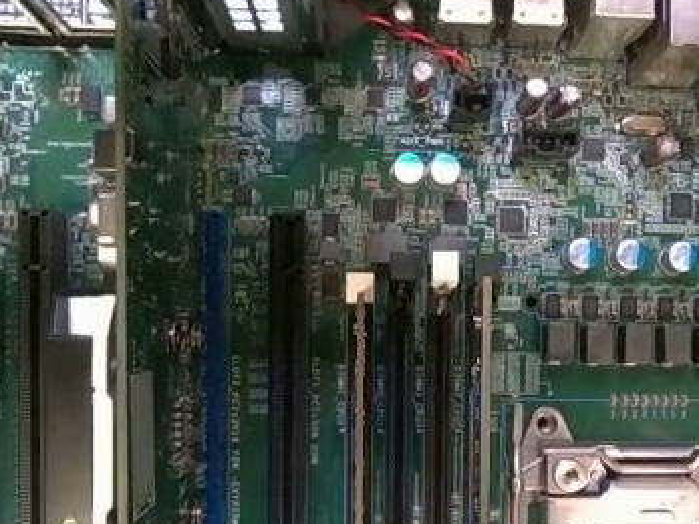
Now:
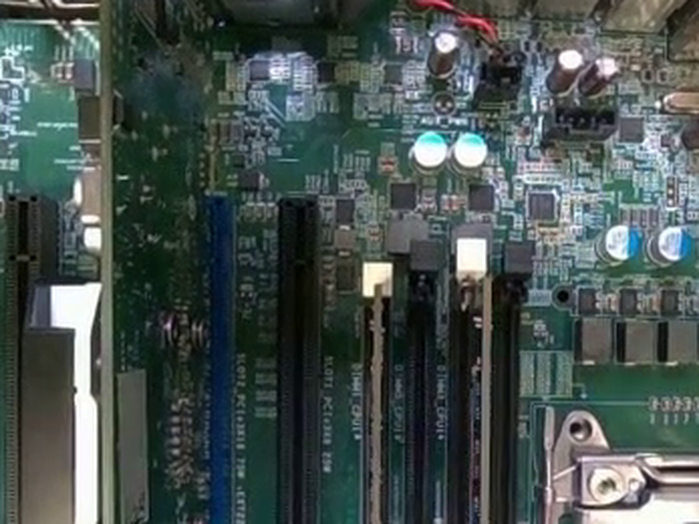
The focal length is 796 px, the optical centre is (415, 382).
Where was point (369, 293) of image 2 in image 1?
[352, 300]
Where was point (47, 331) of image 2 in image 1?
[66, 338]
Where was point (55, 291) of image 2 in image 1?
[73, 302]
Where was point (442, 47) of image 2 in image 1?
[419, 75]
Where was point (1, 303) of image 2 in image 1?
[14, 308]
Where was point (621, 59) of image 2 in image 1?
[584, 85]
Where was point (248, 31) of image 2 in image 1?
[241, 58]
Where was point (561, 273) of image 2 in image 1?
[529, 281]
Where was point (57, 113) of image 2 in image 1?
[65, 134]
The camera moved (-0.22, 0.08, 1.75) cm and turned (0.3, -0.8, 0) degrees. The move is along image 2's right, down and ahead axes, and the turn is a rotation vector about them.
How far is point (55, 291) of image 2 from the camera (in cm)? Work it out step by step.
Match in image 1: (73, 302)
Lens distortion: small
Without the rotation = (73, 302) rotated by (-0.3, 0.8, 0) degrees = (86, 307)
Shift in x = 86 − 55 = 31 px
Pixels from centre = 86 − 415 = -329 px
Depth = (focal length × move right − pixels from centre × move ahead) ÷ shift = (796 × (-0.22) − (-329) × 1.75) ÷ 31 = (-175.12 − (-575.75)) ÷ 31 = 400.63 ÷ 31 = 12.9 cm
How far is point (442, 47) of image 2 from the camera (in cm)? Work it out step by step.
Match in image 1: (419, 75)
Lens distortion: small
Without the rotation = (419, 75) rotated by (-0.3, 0.8, 0) degrees = (430, 80)
Shift in y = 80 − 47 = 33 px
Pixels from centre = 80 − 382 = -302 px
Depth = (focal length × move down − pixels from centre × move ahead) ÷ shift = (796 × 0.08 − (-302) × 1.75) ÷ 33 = (63.68 − (-528.5)) ÷ 33 = 592.18 ÷ 33 = 17.9 cm
